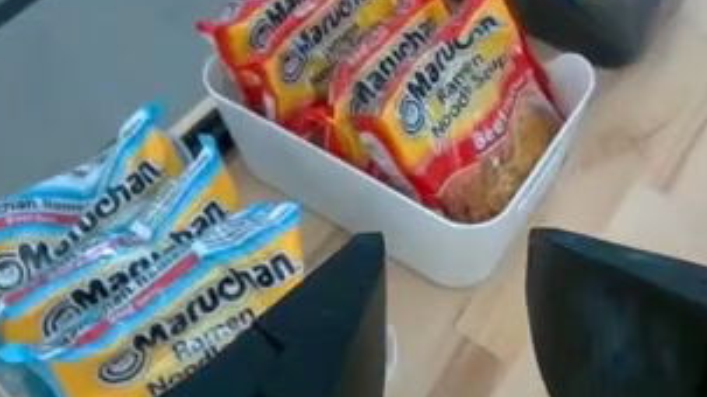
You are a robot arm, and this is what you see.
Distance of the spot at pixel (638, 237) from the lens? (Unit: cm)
The camera is 44.8 cm from the spot at pixel (638, 237).
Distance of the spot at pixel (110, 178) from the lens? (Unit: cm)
The camera is 38.1 cm from the spot at pixel (110, 178).
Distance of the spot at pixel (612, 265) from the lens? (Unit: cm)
The camera is 8.3 cm from the spot at pixel (612, 265).
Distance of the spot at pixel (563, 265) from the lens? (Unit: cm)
The camera is 9.2 cm from the spot at pixel (563, 265).
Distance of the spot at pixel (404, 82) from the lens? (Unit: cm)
The camera is 38.2 cm from the spot at pixel (404, 82).
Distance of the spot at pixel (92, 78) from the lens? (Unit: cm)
The camera is 165.9 cm from the spot at pixel (92, 78).
